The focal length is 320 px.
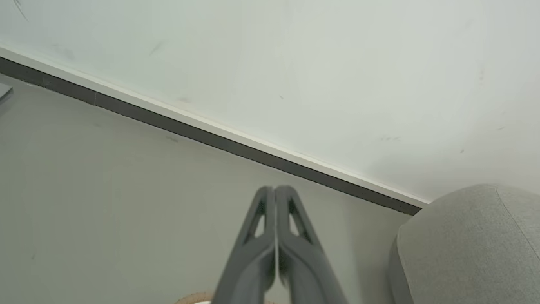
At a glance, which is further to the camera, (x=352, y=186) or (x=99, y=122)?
(x=352, y=186)

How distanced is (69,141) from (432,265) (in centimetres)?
69.5

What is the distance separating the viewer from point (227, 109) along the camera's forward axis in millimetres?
689

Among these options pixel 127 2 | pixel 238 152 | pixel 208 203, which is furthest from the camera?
pixel 238 152

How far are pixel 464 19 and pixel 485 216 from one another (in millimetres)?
341

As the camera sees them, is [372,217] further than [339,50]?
Yes

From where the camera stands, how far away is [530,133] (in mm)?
728

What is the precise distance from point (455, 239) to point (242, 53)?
49.5 cm

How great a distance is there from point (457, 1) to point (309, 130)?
0.366m

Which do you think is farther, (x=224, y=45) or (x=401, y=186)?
(x=401, y=186)

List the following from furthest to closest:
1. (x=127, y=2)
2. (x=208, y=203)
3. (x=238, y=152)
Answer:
1. (x=238, y=152)
2. (x=208, y=203)
3. (x=127, y=2)

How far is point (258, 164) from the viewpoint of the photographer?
0.774 metres

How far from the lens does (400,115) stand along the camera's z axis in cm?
69.8

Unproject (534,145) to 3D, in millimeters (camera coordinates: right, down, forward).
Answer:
(632, -15, 752)

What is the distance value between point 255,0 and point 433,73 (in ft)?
1.228

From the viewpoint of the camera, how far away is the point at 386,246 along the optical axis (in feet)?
2.494

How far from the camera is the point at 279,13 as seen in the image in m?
0.552

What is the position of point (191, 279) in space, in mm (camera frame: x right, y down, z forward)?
(-129, 207, 516)

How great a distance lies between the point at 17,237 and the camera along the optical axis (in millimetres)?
450

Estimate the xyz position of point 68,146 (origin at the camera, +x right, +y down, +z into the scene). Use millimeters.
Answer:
(-380, -9, 587)

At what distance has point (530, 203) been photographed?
51.2 cm

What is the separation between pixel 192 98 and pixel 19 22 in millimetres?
341

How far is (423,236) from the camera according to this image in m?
0.584
